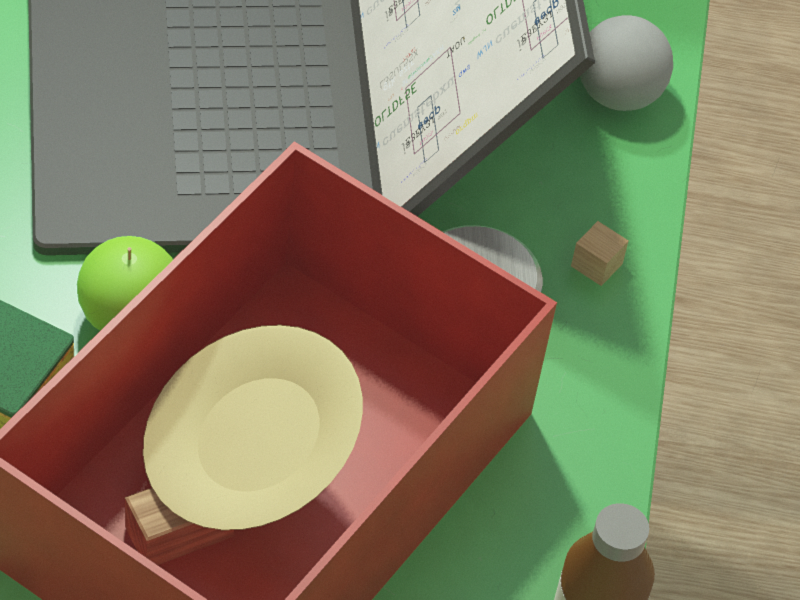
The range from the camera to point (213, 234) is 1.59 m.
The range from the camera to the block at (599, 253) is 1.72 m.
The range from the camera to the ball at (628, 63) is 1.78 m.
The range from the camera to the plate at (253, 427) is 1.57 m.
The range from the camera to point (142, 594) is 1.46 m.
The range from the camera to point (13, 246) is 1.71 m.
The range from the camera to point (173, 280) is 1.57 m.
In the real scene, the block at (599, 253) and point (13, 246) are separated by 0.39 m, point to point.
